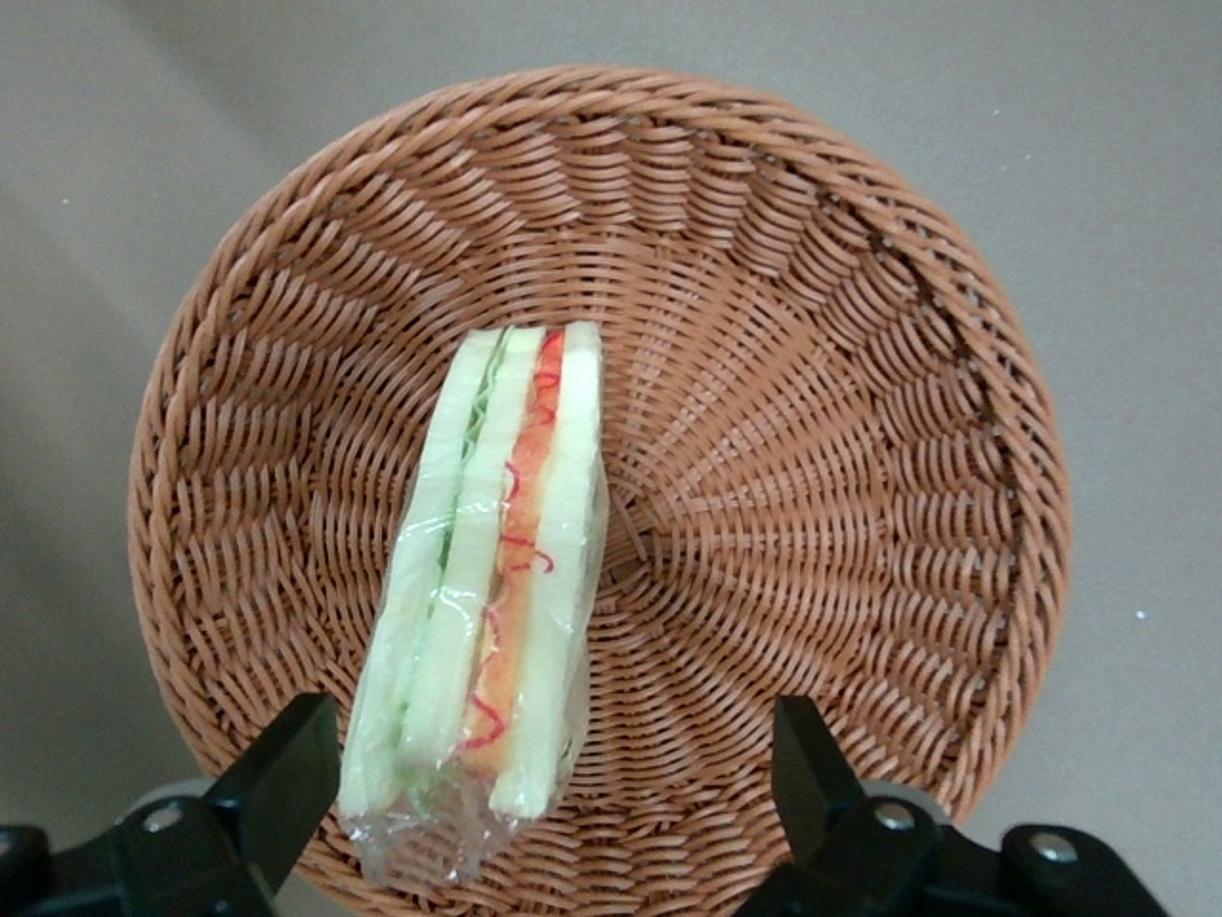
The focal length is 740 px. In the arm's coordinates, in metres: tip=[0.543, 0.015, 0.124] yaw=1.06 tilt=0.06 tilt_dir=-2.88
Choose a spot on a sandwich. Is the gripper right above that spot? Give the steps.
Sandwich: at (495, 572)
Going straight down, the gripper lands at: (568, 675)
Gap right in the picture ≈ -0.019 m
Gap up in the picture ≈ 0.022 m
Picture right, in the arm's axes = (cos(yaw), sin(yaw)) = (cos(1.06), sin(1.06)) = (0.489, 0.872)
Picture up, in the arm's axes = (-sin(yaw), cos(yaw)) = (-0.872, 0.489)
Move = gap right * picture right + gap up * picture up = -0.019 * (0.489, 0.872) + 0.022 * (-0.872, 0.489) = (-0.028, -0.006) m
New position = tip + move = (0.543, 0.015) + (-0.028, -0.006) = (0.515, 0.009) m
Distance to move = sqrt((-0.028)^2 + (-0.006)^2) = 0.029 m
Lined up (within 0.02 m)? 0.029 >= 0.02, so no
